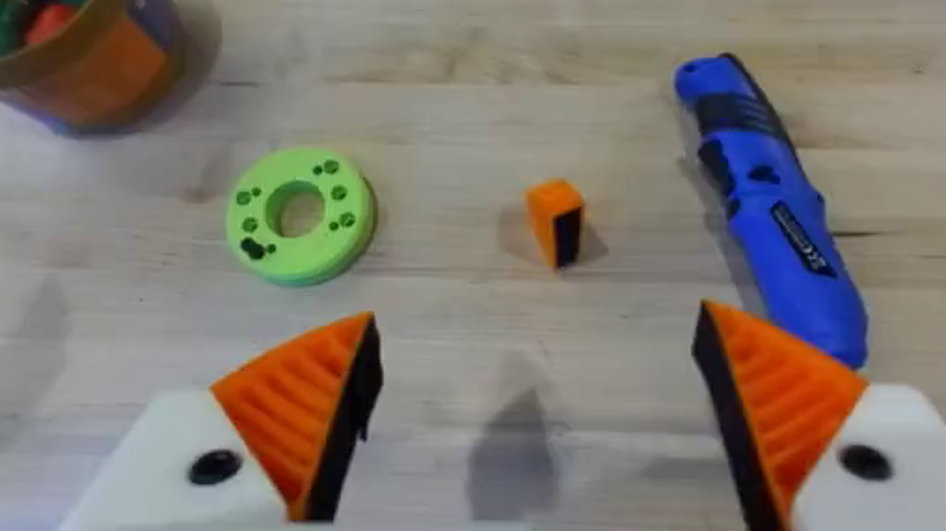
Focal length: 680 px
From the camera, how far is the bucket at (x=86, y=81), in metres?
Approximately 0.406 m.
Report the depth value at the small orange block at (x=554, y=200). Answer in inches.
Roughly 13.7 in from the viewpoint.
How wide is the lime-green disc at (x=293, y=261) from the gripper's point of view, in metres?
Roughly 0.091 m.
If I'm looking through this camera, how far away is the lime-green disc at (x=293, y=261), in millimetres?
410 mm or so.
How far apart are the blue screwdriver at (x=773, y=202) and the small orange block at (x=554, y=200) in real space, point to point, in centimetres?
Roughly 13.1 cm in a straight line.
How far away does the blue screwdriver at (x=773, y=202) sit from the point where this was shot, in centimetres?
38.4 cm.
